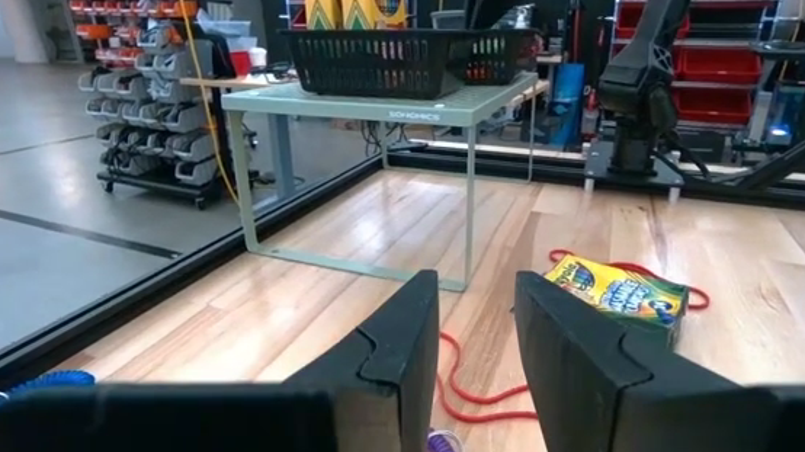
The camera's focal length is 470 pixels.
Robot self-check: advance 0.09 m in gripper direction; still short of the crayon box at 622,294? yes
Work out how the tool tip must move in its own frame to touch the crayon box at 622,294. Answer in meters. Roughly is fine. 0.13 m to the right, 0.12 m down, 0.21 m forward
